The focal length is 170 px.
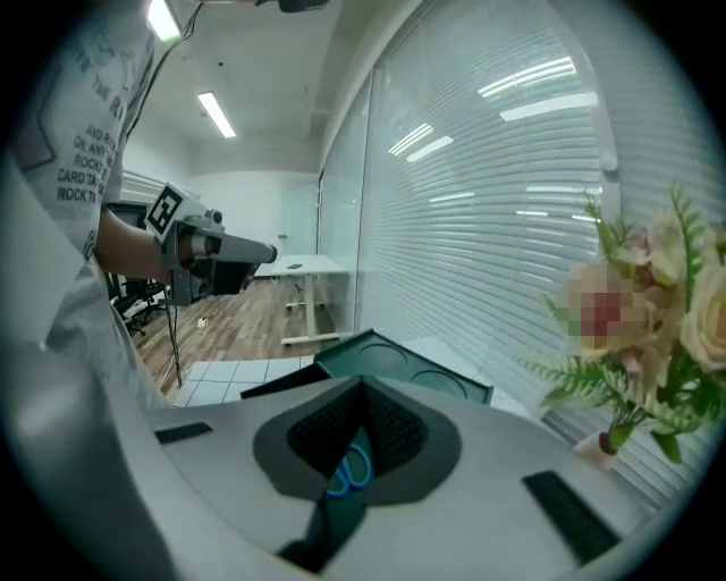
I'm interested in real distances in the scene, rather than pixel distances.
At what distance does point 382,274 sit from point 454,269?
0.432 metres

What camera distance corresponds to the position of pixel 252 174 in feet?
9.777

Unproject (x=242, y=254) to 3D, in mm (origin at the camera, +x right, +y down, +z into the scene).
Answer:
(-152, -44, 187)

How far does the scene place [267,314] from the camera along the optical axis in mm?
2184

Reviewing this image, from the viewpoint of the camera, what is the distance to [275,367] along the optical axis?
0.313 meters

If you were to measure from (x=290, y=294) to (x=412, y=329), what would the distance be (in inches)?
109.82

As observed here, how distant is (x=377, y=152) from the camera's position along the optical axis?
80.0 cm

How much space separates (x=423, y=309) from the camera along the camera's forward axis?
0.570m

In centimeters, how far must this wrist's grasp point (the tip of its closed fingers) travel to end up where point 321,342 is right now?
175.5

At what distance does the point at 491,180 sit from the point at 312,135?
14.857 ft

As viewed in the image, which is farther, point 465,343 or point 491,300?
point 465,343

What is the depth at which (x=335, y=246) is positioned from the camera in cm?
186.5

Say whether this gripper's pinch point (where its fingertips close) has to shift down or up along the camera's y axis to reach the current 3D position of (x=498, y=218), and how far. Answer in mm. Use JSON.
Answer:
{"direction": "up", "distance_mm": 212}

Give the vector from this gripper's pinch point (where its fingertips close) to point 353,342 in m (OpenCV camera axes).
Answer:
(-0.011, 0.043, 0.198)

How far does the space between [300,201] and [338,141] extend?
218.4cm

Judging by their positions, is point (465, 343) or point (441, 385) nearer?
point (441, 385)

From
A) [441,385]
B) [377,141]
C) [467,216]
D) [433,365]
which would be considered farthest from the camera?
[377,141]

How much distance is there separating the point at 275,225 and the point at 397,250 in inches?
147.35

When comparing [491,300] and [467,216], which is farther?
[467,216]

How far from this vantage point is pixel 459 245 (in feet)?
1.366

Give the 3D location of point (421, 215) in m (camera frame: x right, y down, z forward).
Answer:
(0.203, -0.260, 0.550)

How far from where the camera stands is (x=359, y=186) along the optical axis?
1079mm

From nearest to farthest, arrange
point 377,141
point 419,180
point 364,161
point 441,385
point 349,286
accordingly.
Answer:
point 441,385
point 419,180
point 377,141
point 364,161
point 349,286

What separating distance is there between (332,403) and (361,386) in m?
0.028

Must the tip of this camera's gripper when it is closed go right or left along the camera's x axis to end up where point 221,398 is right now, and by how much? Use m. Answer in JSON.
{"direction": "left", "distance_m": 0.235}

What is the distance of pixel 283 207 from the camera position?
3436 mm

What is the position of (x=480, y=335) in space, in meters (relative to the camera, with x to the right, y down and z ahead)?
(0.291, 0.113, 0.367)
